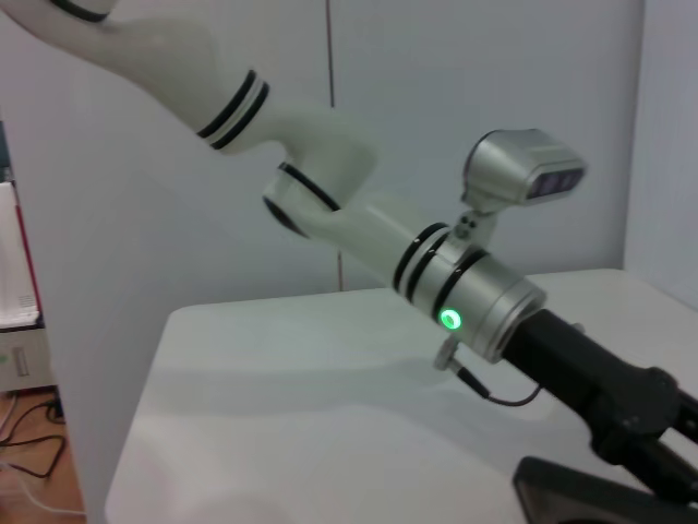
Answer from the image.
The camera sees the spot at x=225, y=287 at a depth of 81.8 centimeters.
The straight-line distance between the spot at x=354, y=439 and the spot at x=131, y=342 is 41.5 centimeters.
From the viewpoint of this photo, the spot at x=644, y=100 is 79.0 centimeters away.
